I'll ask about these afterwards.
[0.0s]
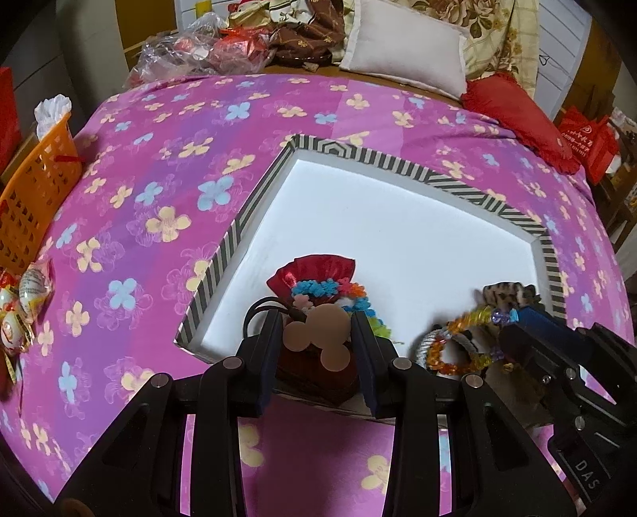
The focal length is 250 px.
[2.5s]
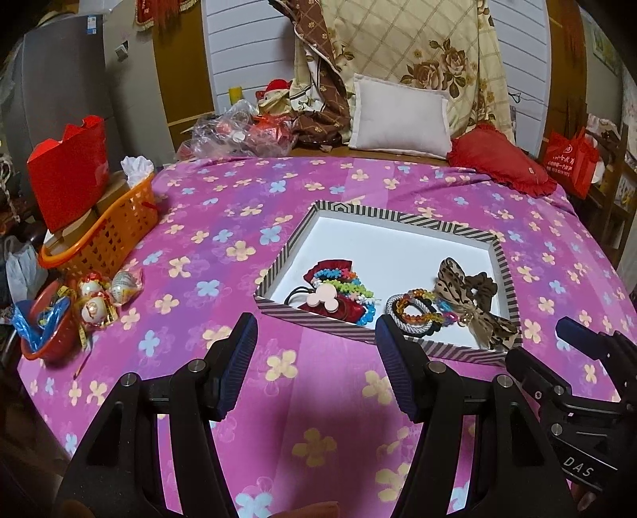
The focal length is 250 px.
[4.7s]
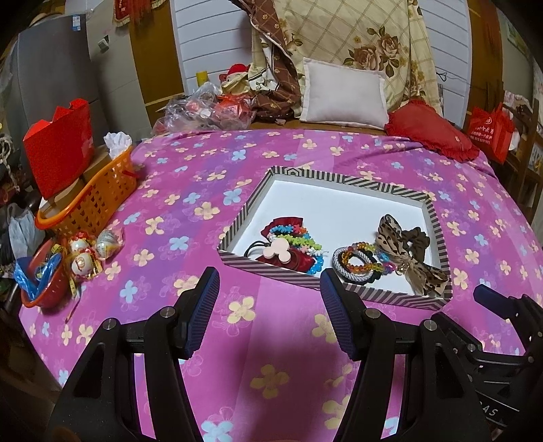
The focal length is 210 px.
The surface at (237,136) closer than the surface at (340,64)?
Yes
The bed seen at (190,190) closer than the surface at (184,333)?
No
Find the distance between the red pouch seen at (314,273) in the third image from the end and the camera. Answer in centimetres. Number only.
17.3
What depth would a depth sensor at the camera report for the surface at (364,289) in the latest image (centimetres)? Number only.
21.6
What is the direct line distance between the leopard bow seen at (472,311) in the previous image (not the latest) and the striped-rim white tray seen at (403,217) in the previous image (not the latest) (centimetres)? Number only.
19.4
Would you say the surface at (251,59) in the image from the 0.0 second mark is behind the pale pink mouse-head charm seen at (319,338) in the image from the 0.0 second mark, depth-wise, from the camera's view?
Yes
